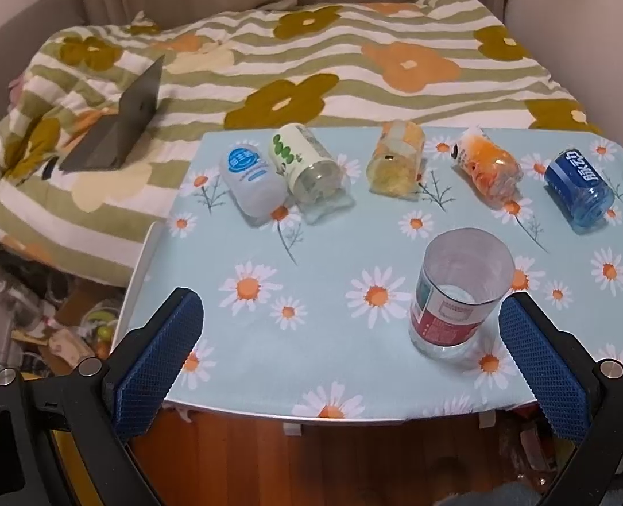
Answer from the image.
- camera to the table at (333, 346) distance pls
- ~12.8 inches
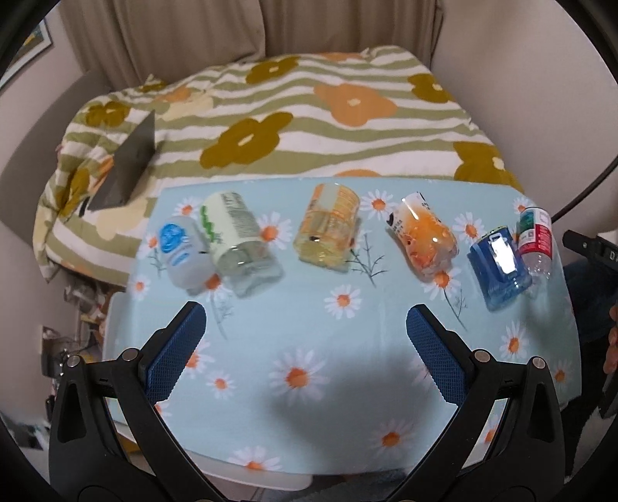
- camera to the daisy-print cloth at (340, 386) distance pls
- ~8.4 inches
